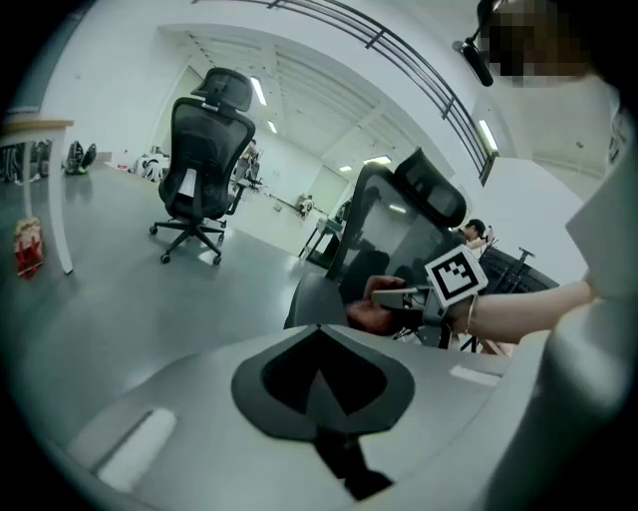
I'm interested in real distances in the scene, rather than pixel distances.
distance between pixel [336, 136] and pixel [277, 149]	2863 millimetres.
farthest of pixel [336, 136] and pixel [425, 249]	Pixel [336, 136].
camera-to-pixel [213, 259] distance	1014 millimetres.
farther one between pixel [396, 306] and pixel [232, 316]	Pixel [232, 316].
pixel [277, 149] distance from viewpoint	4986 millimetres.
